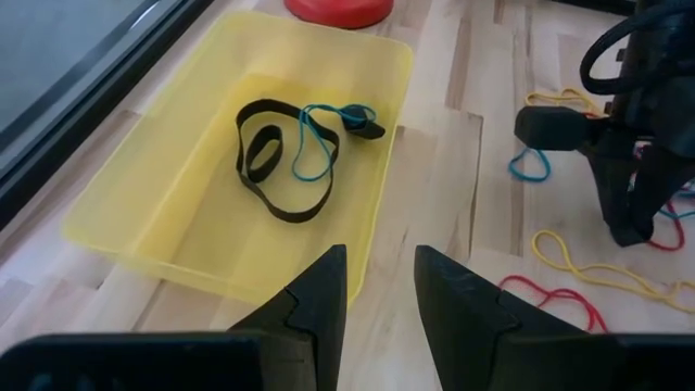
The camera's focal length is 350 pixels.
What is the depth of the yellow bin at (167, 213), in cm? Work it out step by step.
Physical size ≈ 20.1 cm
Opposite edges: (134, 129), (382, 184)
Size in the image = √((382 - 134)² + (184 - 129)²) = 254 px
Distance = focal length × physical size / size in the image = 350 × 20.1 / 254 = 27.7 cm
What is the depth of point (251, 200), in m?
0.300
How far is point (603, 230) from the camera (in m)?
0.312
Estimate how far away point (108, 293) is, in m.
0.253
